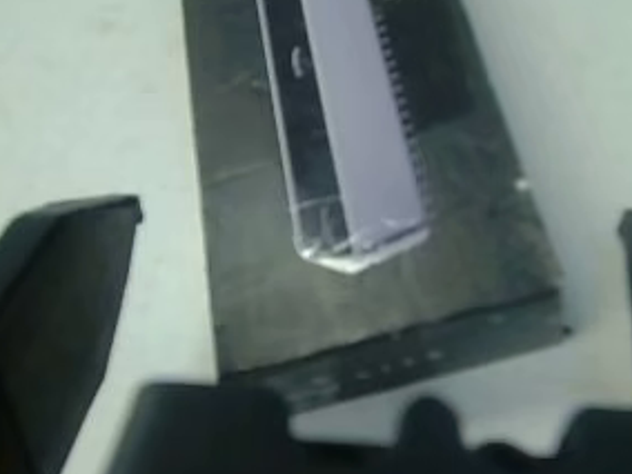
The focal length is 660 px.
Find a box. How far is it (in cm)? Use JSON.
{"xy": [374, 232], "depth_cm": 10.2}
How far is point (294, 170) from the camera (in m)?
0.111
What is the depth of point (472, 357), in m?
0.107
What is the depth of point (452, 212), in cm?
10.1
